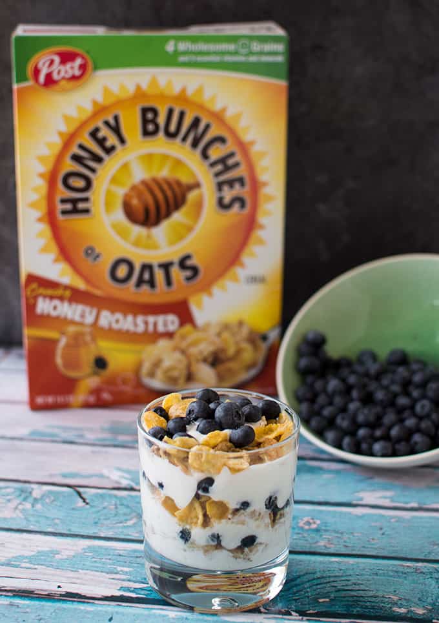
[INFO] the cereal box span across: 18.5 centimetres.
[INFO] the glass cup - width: 7.6 centimetres.
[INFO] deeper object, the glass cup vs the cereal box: The cereal box.
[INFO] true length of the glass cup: 11.5 centimetres.
